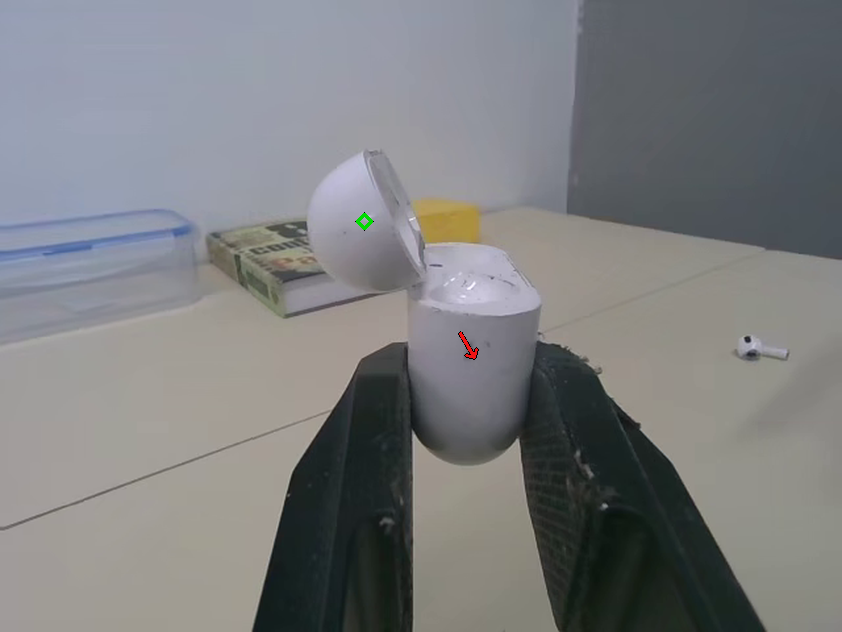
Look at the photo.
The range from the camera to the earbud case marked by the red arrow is seven centimetres.
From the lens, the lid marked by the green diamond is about seven centimetres away.
